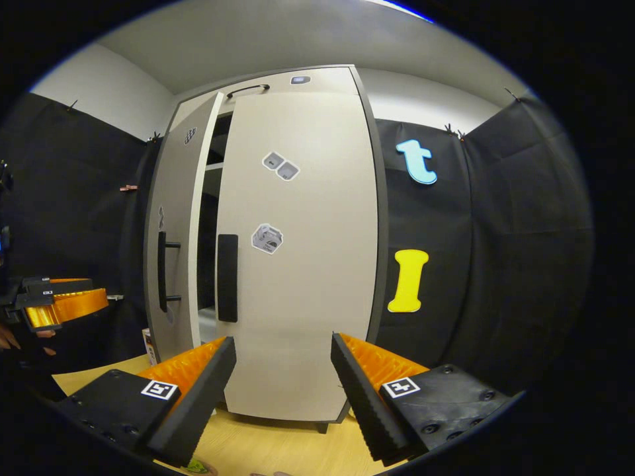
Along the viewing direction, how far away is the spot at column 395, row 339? 82.8 cm.
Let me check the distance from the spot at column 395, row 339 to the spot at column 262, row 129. 101.1 cm.
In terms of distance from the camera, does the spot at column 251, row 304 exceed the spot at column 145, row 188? No.
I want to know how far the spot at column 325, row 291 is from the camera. 29.6 cm.
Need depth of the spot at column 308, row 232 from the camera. 30.4 cm.
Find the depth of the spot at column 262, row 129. 32.3 cm.
